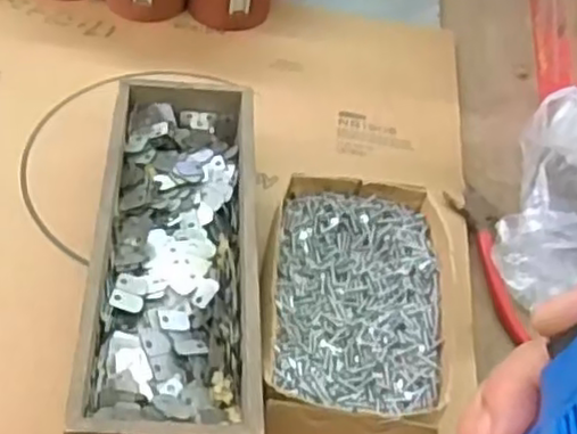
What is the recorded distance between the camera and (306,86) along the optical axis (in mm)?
662

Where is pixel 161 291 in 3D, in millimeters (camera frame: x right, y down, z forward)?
(-80, 46, 467)

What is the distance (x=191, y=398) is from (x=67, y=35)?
1.269ft

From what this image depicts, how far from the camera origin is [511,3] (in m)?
0.803

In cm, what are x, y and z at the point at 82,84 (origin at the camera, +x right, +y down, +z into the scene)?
(-17.3, -11.2, 62.1)

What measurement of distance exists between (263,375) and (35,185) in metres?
0.243

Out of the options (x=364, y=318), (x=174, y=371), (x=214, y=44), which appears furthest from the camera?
(x=214, y=44)

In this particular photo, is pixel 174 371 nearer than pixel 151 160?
Yes

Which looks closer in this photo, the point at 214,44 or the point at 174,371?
the point at 174,371

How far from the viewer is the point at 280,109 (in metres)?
0.636

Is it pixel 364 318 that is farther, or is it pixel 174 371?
pixel 364 318

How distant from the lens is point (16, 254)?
49.8 centimetres

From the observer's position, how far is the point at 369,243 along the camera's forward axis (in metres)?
0.523

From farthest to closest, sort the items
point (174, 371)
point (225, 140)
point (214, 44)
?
point (214, 44) > point (225, 140) > point (174, 371)

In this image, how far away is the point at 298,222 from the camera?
0.512 m

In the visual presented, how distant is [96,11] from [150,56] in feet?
0.273

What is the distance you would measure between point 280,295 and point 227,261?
4.1 cm

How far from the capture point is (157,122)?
56.1cm

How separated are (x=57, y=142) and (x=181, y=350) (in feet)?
0.727

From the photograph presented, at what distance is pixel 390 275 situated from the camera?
0.505m

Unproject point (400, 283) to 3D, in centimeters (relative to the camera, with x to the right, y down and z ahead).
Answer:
(7.0, 4.2, 50.1)

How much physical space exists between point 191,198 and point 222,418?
6.49 inches

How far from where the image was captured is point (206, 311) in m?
0.463
